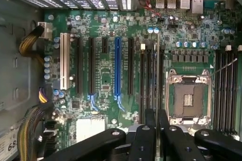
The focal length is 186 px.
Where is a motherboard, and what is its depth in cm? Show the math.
Position in the image: (104, 85)
Opposite edges: (45, 80), (241, 65)
Size in the image = √((241 - 45)² + (80 - 65)²) = 197 px
True size ≈ 32.0 cm
Distance from the camera = focal length × true size / size in the image = 186 × 32.0 / 197 = 30.2 cm
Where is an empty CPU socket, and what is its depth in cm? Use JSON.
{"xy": [188, 99], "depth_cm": 30.3}
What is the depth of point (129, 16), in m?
0.295
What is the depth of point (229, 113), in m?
0.308
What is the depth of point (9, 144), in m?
0.223
